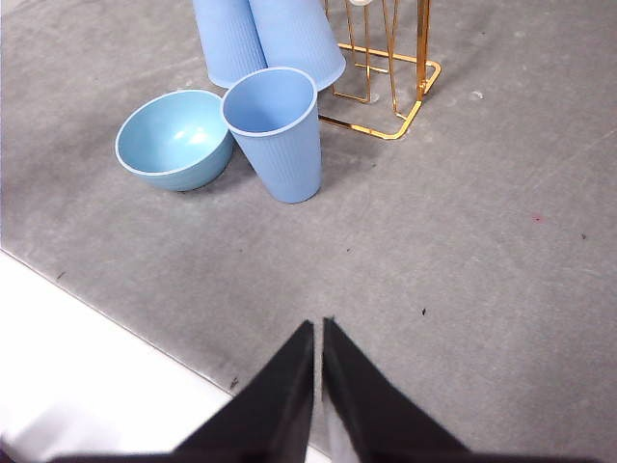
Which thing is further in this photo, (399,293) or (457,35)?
(457,35)

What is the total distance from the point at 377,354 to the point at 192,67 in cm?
46.5

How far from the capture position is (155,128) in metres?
0.48

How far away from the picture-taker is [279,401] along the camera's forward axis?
0.262 ft

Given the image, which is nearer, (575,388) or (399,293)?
(575,388)

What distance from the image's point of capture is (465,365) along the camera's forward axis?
322 mm

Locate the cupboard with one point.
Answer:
[389, 87]

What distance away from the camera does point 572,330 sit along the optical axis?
32.3 centimetres

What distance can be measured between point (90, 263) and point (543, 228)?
42.4cm

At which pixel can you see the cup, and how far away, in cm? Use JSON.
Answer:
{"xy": [274, 134], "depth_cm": 33.6}

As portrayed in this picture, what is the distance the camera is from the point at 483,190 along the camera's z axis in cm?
40.4

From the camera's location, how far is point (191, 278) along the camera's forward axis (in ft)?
1.33

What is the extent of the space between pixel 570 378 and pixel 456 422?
3.38 inches

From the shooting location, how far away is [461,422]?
0.30 metres

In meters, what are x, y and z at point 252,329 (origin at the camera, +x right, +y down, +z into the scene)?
(-0.054, 0.084, 0.366)

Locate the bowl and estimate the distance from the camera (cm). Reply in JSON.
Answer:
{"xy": [174, 140], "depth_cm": 48.8}

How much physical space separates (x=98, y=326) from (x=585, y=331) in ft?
1.32

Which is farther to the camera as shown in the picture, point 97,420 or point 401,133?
point 401,133

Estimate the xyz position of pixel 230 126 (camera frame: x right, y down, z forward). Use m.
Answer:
(-0.068, -0.082, 0.347)

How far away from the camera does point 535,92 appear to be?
460 millimetres

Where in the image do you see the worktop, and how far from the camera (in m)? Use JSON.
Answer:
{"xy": [482, 250], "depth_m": 0.371}
